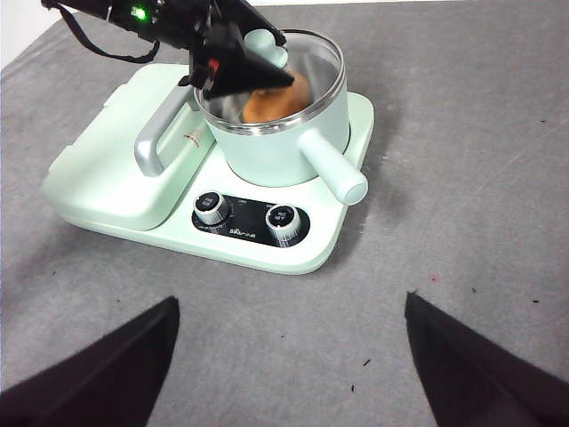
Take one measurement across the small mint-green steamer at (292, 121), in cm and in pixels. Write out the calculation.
Actual size ~ 14.1 cm
Edge pixels: (214, 137), (347, 111)
Apparent size = sqrt((347 - 214)**2 + (137 - 111)**2) = 136 px
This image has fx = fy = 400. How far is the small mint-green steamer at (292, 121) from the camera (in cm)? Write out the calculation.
Depth = focal length * actual size / apparent size = 400 * 14.1 / 136 = 41.5 cm
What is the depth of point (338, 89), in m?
0.387
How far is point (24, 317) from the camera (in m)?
0.467
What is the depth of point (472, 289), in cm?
38.9
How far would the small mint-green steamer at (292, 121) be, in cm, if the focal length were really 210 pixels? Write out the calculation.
Depth = focal length * actual size / apparent size = 210 * 14.1 / 136 = 21.8 cm
